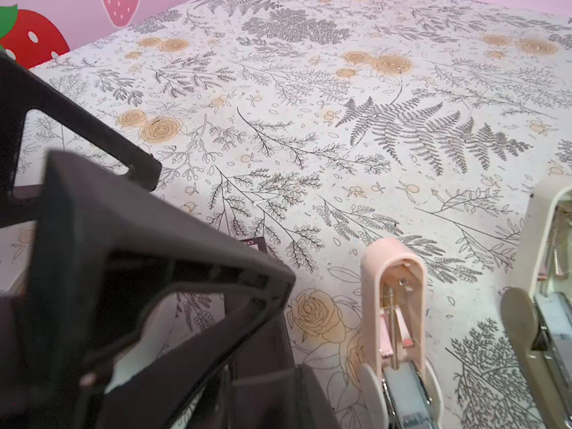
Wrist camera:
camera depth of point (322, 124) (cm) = 31.1
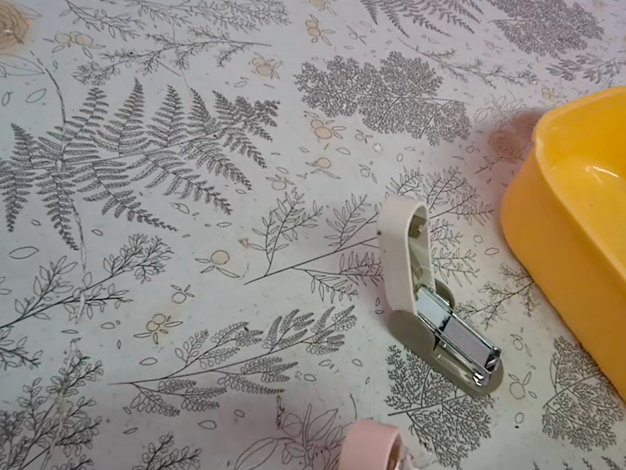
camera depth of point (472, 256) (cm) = 28.4
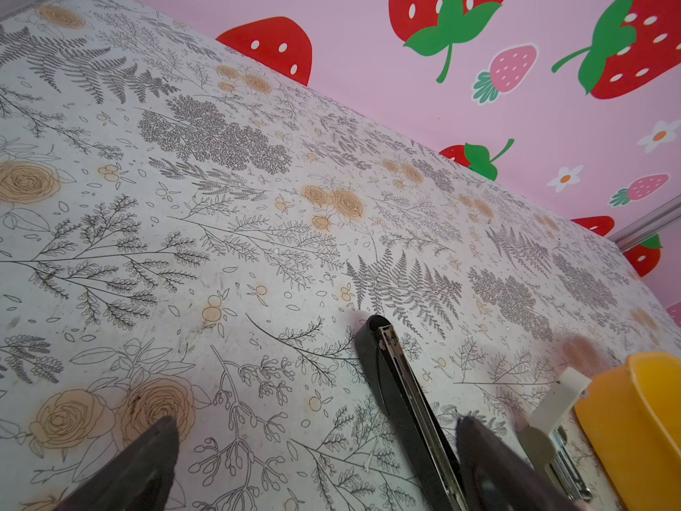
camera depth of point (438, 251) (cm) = 37.7
